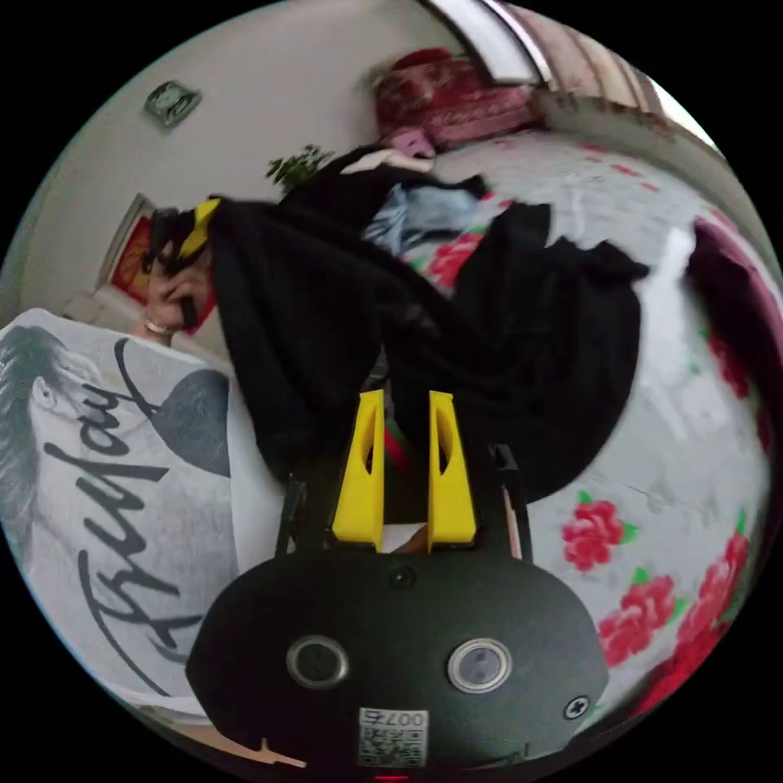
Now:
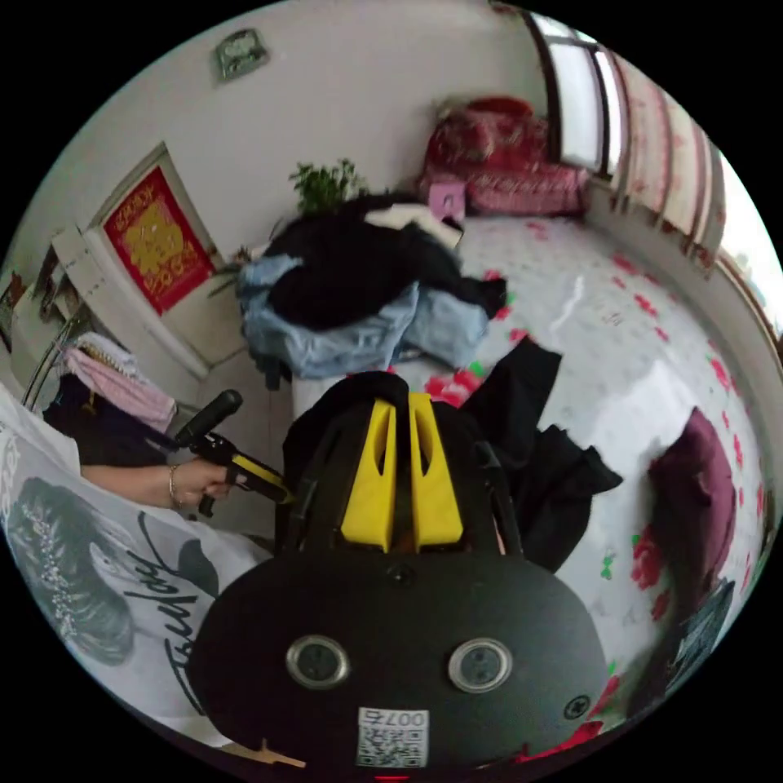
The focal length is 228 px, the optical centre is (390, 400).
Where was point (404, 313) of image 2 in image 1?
[396, 211]
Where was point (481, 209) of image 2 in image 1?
[446, 143]
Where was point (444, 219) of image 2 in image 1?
[414, 156]
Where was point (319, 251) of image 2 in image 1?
[309, 205]
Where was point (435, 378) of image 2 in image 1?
[441, 247]
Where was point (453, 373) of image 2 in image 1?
[456, 239]
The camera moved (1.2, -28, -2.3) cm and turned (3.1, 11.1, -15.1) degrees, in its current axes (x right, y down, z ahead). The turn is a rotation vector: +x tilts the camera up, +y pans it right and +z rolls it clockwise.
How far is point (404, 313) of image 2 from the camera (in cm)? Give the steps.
Match in image 1: (396, 211)
Lens distortion: too large to triangulate
Depth ≈ 60.1 cm
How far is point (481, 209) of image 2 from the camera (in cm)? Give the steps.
Match in image 1: (446, 143)
Lens distortion: too large to triangulate
Depth ≈ 114.2 cm
